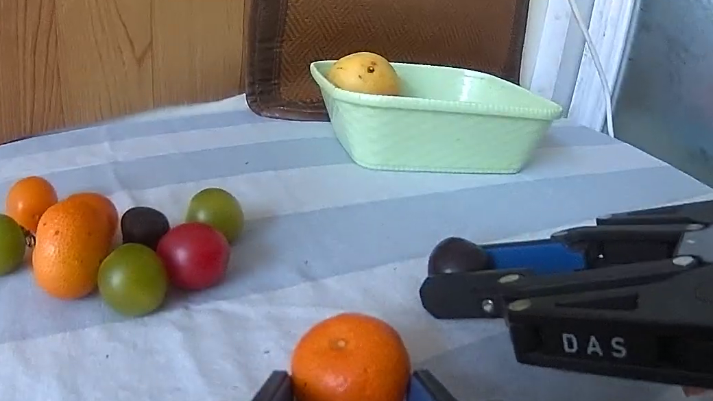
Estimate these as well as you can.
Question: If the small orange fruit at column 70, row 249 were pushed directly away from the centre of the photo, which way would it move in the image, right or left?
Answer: Left

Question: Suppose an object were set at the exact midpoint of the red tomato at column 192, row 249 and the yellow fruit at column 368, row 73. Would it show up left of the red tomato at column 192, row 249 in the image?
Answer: No

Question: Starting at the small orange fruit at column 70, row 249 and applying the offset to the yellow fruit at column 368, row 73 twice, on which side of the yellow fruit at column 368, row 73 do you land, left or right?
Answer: Right

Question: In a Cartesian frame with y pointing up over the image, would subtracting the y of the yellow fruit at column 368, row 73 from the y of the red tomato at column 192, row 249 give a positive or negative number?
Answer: Negative

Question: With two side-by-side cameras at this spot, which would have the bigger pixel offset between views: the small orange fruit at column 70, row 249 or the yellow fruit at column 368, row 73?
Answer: The small orange fruit

